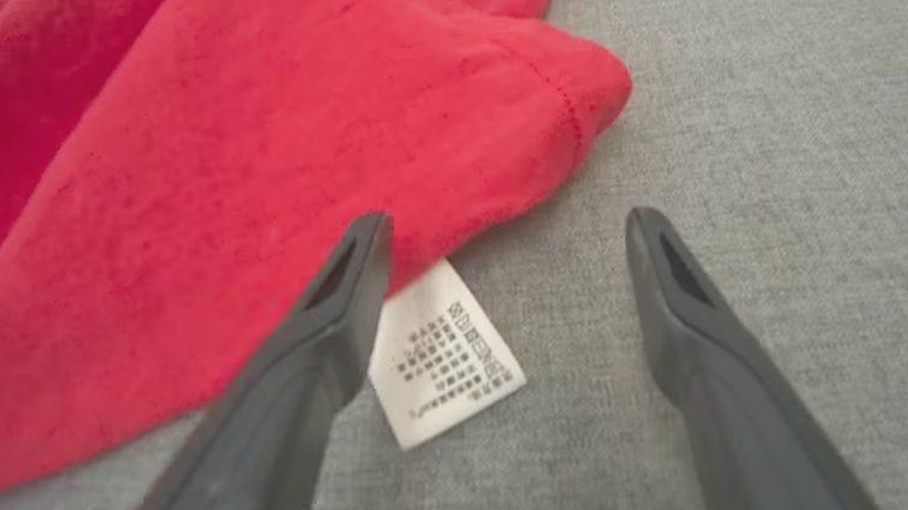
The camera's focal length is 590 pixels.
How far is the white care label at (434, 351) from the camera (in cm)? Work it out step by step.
True size ~ 2.6 cm
Edge pixels: (374, 388), (489, 318)
Apparent size = sqrt((489 - 374)**2 + (388 - 318)**2) = 135 px
Depth = focal length * true size / apparent size = 590 * 2.6 / 135 = 11.4 cm
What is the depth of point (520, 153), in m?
0.13
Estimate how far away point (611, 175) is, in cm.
14.4
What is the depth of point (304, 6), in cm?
15.4
